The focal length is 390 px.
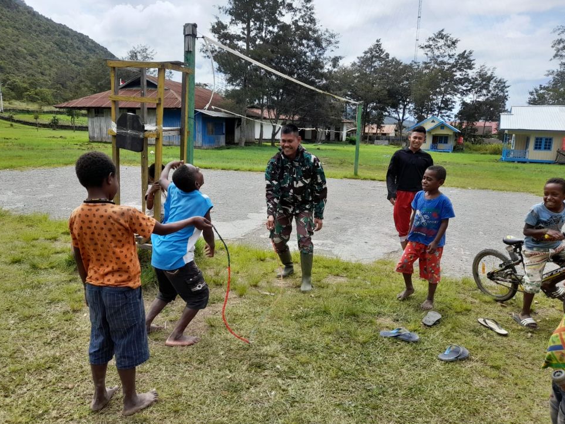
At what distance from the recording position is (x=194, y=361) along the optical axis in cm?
302

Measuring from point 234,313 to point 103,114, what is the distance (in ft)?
94.3

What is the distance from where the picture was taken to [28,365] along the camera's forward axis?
2.88 m

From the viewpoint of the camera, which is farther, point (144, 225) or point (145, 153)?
point (145, 153)

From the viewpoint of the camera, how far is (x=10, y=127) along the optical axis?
129 ft

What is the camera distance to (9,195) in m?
8.91

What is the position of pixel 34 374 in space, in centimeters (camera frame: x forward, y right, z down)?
(280, -177, 116)

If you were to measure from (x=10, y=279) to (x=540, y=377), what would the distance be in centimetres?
515

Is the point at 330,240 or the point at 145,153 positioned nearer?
the point at 145,153

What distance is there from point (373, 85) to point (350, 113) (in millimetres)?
8250

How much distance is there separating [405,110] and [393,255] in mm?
58607

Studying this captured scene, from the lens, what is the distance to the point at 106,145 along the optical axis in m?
25.2

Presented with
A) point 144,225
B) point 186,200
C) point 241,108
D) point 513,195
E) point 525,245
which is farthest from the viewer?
point 241,108

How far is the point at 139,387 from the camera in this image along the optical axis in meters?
2.72

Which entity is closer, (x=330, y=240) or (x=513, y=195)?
(x=330, y=240)

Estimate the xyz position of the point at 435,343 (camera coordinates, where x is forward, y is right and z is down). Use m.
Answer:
(3.39, 1.31, 1.13)

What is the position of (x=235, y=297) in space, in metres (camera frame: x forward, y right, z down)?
(4.20, -0.50, 0.91)

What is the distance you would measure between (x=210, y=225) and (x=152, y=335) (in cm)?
137

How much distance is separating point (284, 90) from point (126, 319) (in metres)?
34.5

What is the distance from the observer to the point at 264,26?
32.6m

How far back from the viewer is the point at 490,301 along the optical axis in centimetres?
427

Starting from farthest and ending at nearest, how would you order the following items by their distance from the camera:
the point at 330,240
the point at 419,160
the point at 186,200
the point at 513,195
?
the point at 513,195, the point at 330,240, the point at 419,160, the point at 186,200

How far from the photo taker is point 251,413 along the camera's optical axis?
2.48 meters
